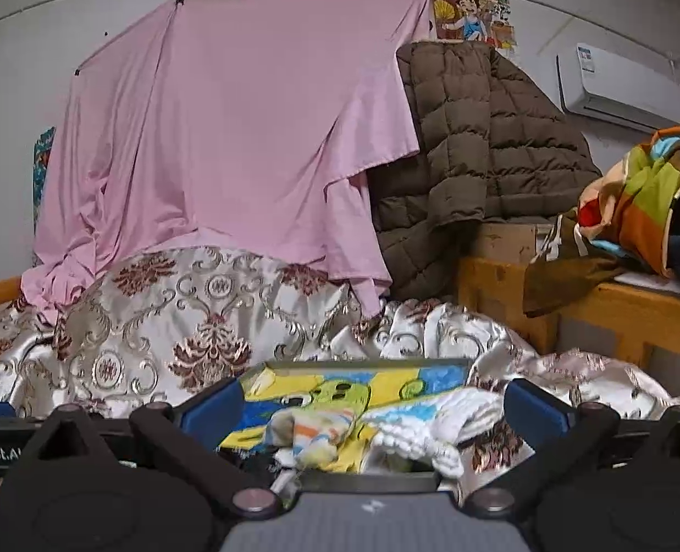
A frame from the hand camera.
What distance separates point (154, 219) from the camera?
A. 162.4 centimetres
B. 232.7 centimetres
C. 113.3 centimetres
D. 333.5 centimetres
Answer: C
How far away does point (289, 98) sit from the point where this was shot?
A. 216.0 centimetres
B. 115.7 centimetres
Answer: B
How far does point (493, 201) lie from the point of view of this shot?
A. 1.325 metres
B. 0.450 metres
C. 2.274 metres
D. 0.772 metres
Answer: D
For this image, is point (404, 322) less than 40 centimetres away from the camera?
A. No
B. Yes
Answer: A
